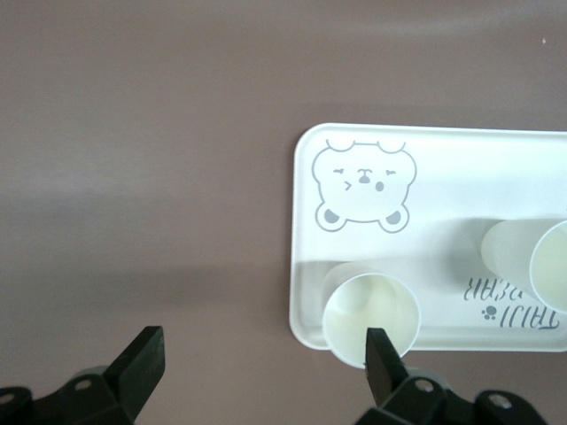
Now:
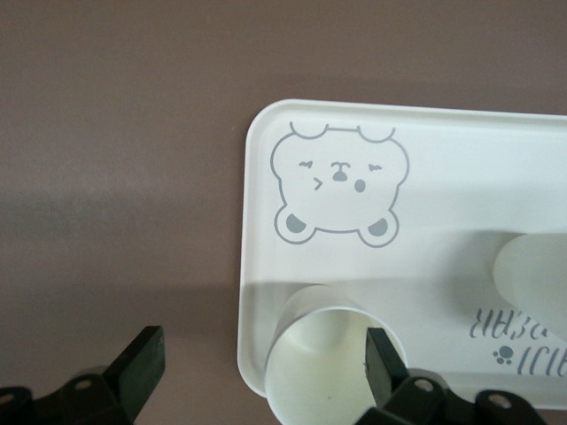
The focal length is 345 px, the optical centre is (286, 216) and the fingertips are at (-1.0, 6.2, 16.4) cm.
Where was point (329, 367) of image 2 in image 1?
[359, 322]
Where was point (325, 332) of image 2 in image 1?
[355, 297]
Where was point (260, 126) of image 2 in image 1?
[305, 143]
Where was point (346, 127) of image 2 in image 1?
[369, 142]
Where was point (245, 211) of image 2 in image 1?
[295, 207]
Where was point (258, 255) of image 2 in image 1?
[303, 241]
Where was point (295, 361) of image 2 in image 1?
[334, 319]
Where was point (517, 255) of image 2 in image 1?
[500, 236]
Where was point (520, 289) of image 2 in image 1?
[502, 262]
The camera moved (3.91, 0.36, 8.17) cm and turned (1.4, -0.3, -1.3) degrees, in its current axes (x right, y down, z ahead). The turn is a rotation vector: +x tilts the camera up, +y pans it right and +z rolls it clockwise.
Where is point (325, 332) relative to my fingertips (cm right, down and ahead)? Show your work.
Match in image 1: (355, 297)
Lens distortion: small
Corrected for the turn = (355, 297) rotated by (-1.4, 0.3, 1.3) degrees = (355, 308)
Disparity in x = 355 − 325 = 30 px
Pixels from centre = 355 − 286 = 69 px
Depth = (focal length × move right − pixels from centre × move ahead) ÷ disparity = (345 × 3.91 − 69 × 8.17) ÷ 30 = (1348.95 − 563.73) ÷ 30 = 785.22 ÷ 30 = 26.2 cm
Right of the camera = (x − centre x) × depth ÷ focal length = (325 − 286) × 26.2 ÷ 345 = 3.0 cm
Down from the camera = (y − centre y) × depth ÷ focal length = (332 − 216) × 26.2 ÷ 345 = 8.8 cm
From the fingertips = (right, down, depth) − fingertips = (3.0, 8.8, 26.2) − (-1.0, 6.2, 16.4) = (4.0, 2.6, 9.8) cm
Would the fingertips close on that exact spot? no
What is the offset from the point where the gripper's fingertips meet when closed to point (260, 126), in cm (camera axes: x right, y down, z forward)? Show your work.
Match in image 1: (305, 143)
Lens distortion: small
Corrected for the turn = (305, 143) rotated by (-1.4, 0.3, 1.3) degrees = (308, 152)
Disparity in x = 308 − 260 = 48 px
Pixels from centre = 308 − 286 = 22 px
Depth = (focal length × move right − pixels from centre × move ahead) ÷ disparity = (345 × 3.91 − 22 × 8.17) ÷ 48 = (1348.95 − 179.74) ÷ 48 = 1169.21 ÷ 48 = 24.4 cm
Right of the camera = (x − centre x) × depth ÷ focal length = (260 − 286) × 24.4 ÷ 345 = -1.8 cm
Down from the camera = (y − centre y) × depth ÷ focal length = (126 − 216) × 24.4 ÷ 345 = -6.4 cm
From the fingertips = (right, down, depth) − fingertips = (-1.8, -6.4, 24.4) − (-1.0, 6.2, 16.4) = (-0.8, -12.6, 8.0) cm
Would the fingertips close on that exact spot? no
